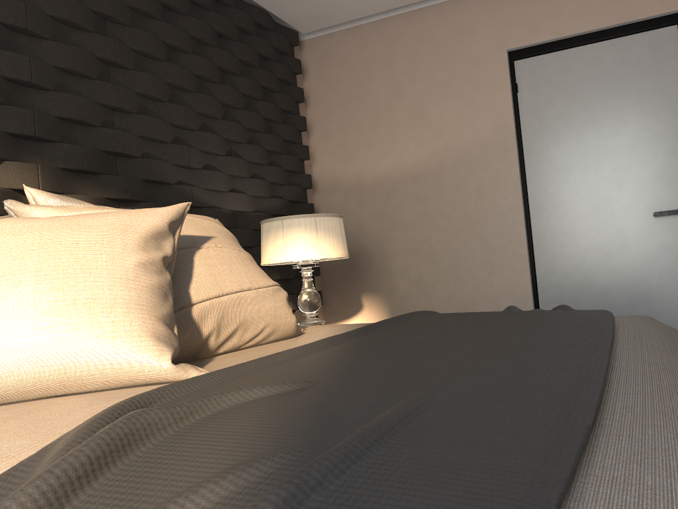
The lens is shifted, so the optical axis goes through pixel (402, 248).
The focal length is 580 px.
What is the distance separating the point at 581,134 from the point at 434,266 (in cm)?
123

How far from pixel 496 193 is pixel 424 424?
3142 mm

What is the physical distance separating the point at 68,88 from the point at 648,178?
297cm

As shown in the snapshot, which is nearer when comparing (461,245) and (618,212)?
(618,212)

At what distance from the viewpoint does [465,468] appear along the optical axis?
20.3 inches

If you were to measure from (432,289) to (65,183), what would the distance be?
7.35 ft

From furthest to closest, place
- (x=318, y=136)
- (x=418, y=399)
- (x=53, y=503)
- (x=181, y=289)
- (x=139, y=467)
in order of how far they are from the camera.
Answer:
(x=318, y=136) → (x=181, y=289) → (x=418, y=399) → (x=139, y=467) → (x=53, y=503)

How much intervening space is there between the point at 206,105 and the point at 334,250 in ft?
3.35

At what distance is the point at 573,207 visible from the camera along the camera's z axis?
11.6 ft

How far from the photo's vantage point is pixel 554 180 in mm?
3589

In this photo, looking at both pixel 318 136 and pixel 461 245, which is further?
pixel 318 136

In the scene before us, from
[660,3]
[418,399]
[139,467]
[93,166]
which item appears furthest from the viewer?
[660,3]

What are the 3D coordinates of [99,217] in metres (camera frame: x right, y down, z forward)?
(-0.62, -0.06, 1.19)

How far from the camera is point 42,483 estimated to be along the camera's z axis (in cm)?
53

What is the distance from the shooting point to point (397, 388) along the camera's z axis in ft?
2.56

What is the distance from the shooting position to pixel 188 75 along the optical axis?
2.94m

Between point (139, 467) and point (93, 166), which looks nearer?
point (139, 467)

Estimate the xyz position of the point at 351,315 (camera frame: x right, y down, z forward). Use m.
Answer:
(-0.36, 0.46, 4.06)

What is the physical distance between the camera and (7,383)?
3.20ft

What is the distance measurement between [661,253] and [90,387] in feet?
10.2

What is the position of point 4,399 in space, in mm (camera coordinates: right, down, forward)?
(-681, 257, 996)

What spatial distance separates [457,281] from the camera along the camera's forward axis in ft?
12.4

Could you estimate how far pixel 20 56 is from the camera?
6.91 feet
